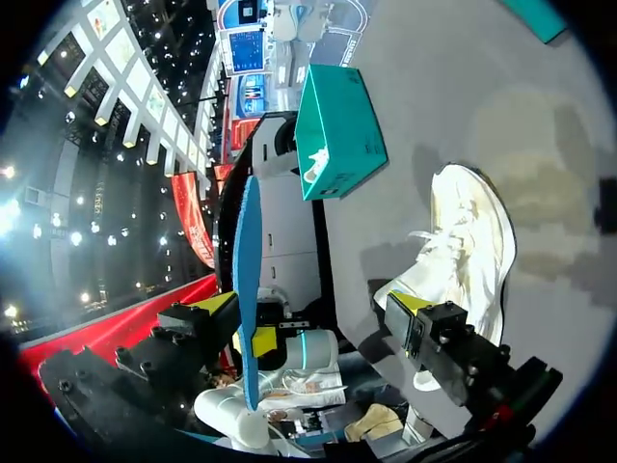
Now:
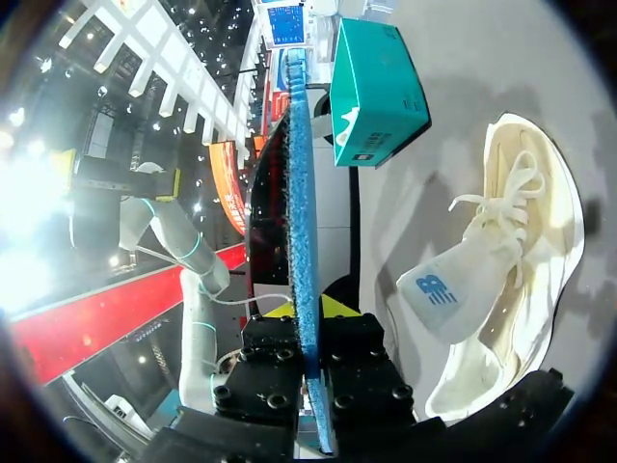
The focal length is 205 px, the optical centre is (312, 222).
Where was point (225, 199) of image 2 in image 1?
[189, 231]
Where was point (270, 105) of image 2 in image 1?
[229, 134]
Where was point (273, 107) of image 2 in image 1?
[232, 136]
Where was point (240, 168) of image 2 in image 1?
[202, 199]
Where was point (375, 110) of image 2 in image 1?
[341, 155]
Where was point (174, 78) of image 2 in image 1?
[138, 107]
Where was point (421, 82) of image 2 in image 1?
[380, 124]
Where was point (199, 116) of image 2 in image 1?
[161, 146]
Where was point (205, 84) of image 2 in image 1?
[167, 113]
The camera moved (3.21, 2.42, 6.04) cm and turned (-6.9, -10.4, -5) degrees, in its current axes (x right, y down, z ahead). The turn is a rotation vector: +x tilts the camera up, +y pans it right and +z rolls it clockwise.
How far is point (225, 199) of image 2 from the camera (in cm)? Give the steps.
Match in image 1: (189, 231)
Lens distortion: too large to triangulate
Depth ≈ 601.2 cm
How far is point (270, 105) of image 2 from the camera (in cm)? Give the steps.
Match in image 1: (229, 134)
Lens distortion: too large to triangulate
Depth ≈ 608.0 cm
